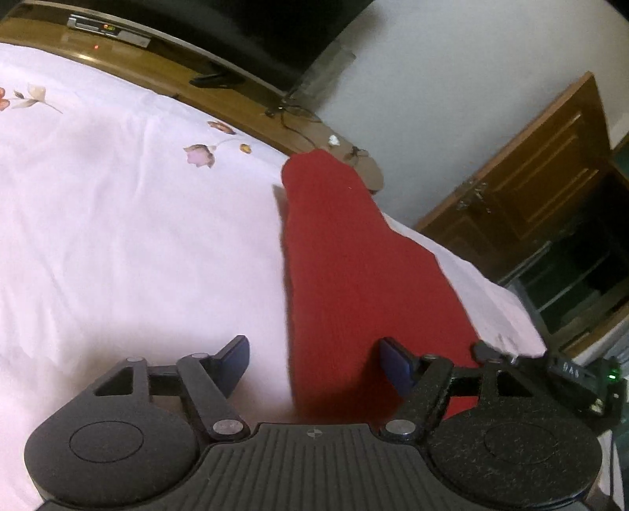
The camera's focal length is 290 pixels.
Input: Give me the range from the camera to the wooden door located at <530, 177>. [m]
Output: 1.129 metres, roughly.
Input: Work out how far the white flowered bedsheet located at <117, 235> is from the camera's viewpoint. [m]
Output: I'd say 0.127 metres.
Input: How far does the camera sit from the wooden TV bench located at <165, 66>, in m?
Output: 0.467 metres or so.
Input: Let me know the depth of the point at <417, 139>. [m]
Output: About 1.055 metres.
Input: closest to cam between the point at <495, 241> and the point at <92, 219>?
Output: That's the point at <92, 219>.
Input: Need to know if the point at <471, 51> is further from the camera than the point at <116, 291>.
Output: yes
Input: Need depth of the point at <442, 61> from the camera. [m]
Output: I'd say 0.783 metres.
Input: How far apart, point to point, are the white flowered bedsheet located at <117, 235> and the point at <442, 61>, in m?
Output: My estimate is 1.146 metres.
